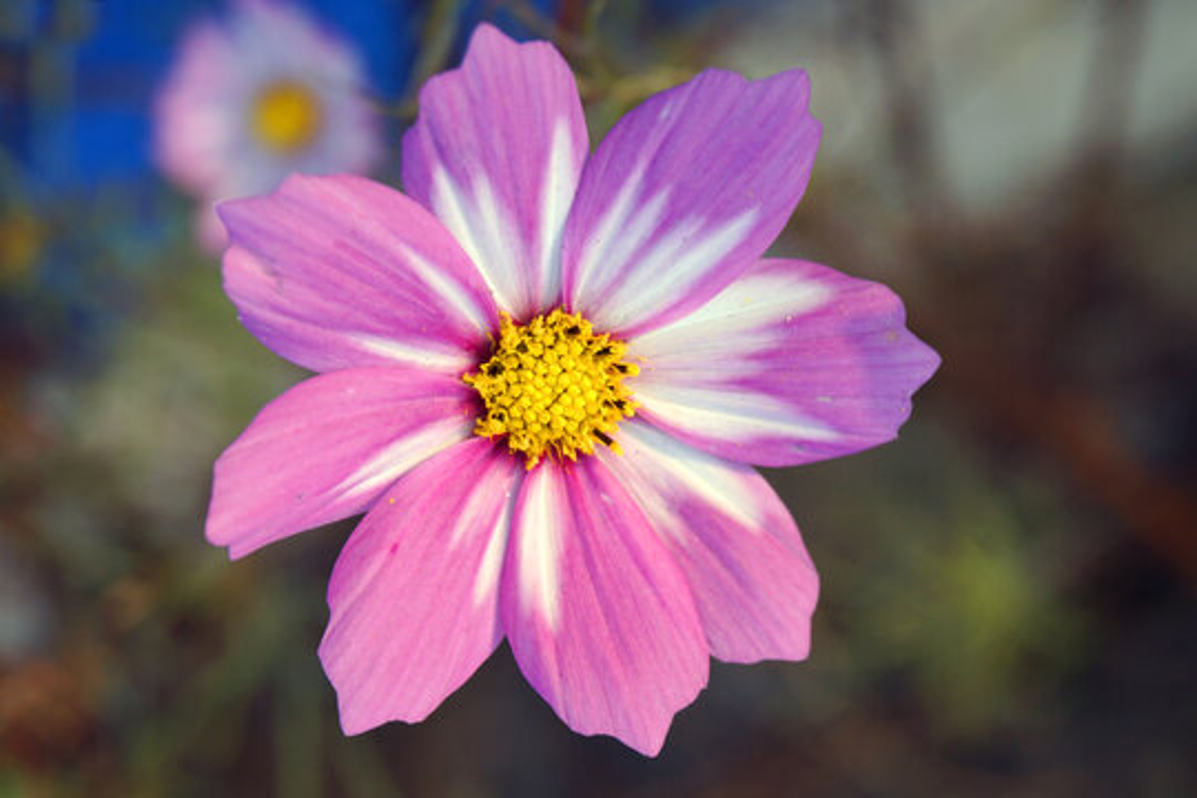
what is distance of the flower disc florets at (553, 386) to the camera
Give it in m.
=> It's about 0.143 m away.
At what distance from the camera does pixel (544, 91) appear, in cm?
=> The depth is 12.9 cm.
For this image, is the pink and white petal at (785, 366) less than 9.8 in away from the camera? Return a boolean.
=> True
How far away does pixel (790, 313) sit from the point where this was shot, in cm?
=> Somewhere near 13.5 cm.
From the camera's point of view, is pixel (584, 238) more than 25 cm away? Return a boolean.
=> False
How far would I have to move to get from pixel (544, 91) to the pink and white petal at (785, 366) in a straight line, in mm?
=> Straight line: 33 mm.
